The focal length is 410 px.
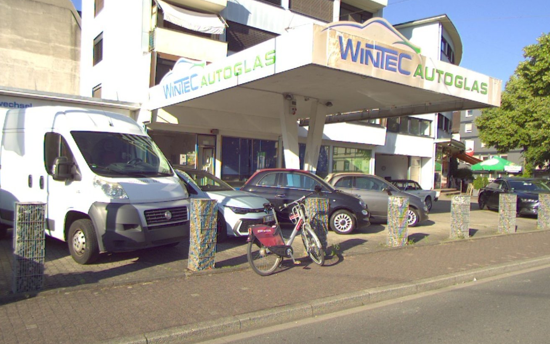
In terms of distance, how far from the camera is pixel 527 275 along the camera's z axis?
7070 millimetres

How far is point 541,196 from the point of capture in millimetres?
13190

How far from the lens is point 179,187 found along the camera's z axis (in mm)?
7048

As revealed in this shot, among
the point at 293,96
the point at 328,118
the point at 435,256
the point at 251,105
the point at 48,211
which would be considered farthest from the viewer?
the point at 328,118

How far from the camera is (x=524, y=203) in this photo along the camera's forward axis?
16.1m

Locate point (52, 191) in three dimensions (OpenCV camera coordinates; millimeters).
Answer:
(-3514, 300, 6209)

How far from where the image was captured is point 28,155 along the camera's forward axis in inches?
261

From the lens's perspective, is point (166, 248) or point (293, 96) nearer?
point (166, 248)

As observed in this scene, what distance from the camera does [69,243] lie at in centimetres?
600

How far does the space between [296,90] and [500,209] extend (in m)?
6.81

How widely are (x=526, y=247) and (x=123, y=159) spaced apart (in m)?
8.61

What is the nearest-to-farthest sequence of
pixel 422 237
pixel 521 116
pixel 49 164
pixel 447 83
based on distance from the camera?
1. pixel 49 164
2. pixel 422 237
3. pixel 447 83
4. pixel 521 116

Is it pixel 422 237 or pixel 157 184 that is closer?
pixel 157 184

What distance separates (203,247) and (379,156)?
1091 inches

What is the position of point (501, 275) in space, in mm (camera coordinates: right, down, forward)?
(3653, 1618, 7150)

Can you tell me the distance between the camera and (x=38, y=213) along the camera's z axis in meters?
4.61

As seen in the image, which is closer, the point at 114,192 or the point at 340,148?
the point at 114,192

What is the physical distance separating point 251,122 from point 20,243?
1552 centimetres

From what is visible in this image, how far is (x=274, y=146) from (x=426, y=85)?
10.8 m

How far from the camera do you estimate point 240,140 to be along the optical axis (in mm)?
20150

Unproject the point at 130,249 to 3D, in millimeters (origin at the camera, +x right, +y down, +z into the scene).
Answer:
(-2435, 1251, 6752)

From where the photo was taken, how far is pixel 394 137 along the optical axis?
27715mm

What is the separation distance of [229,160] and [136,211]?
1378cm
